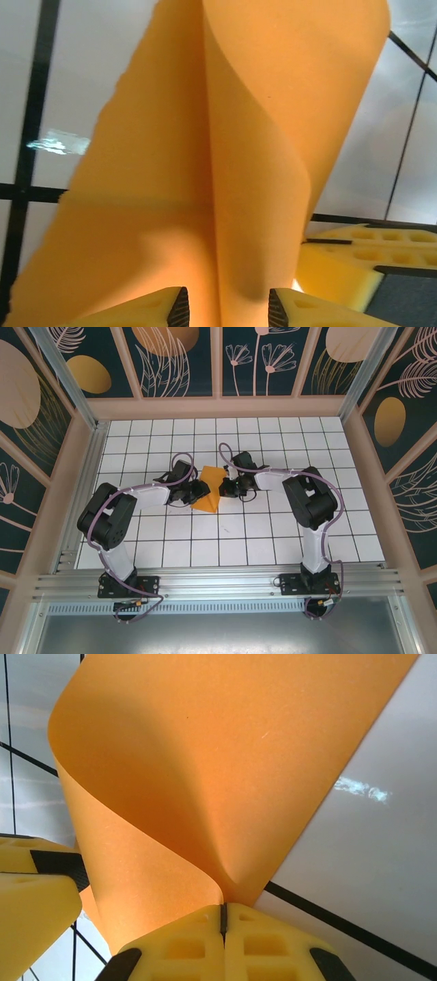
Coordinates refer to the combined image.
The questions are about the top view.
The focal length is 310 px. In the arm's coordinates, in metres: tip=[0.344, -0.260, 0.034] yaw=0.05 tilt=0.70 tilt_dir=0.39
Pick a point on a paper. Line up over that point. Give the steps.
Paper: at (234, 140)
Spot straight below the gripper: (186, 270)
Offset right in the picture ≈ 0.016 m
Offset up in the picture ≈ 0.046 m
Picture right, in the arm's axes = (cos(yaw), sin(yaw)) = (cos(0.05), sin(0.05)) = (0.999, 0.050)
Picture up, in the arm's axes = (-sin(yaw), cos(yaw)) = (-0.050, 0.999)
Move = offset right × picture right + offset up × picture up = 0.016 × (0.999, 0.050) + 0.046 × (-0.050, 0.999) = (0.014, 0.047) m
New position = tip + move = (0.344, -0.260) + (0.014, 0.047) = (0.358, -0.213) m
Length of the move = √(0.014² + 0.047²) = 0.049 m
Lined up to begin with (within 0.02 m)? 0.049 ≥ 0.02, so no
